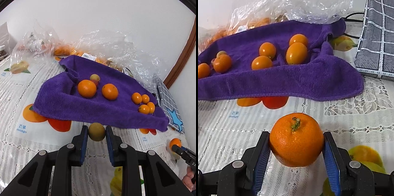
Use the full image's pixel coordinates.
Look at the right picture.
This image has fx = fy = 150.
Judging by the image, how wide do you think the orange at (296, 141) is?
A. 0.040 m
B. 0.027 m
A.
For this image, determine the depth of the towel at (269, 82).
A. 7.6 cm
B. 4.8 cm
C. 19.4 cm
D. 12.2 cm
C.
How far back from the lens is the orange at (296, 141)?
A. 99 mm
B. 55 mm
A.
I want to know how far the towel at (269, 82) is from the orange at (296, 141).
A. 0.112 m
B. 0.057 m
A.
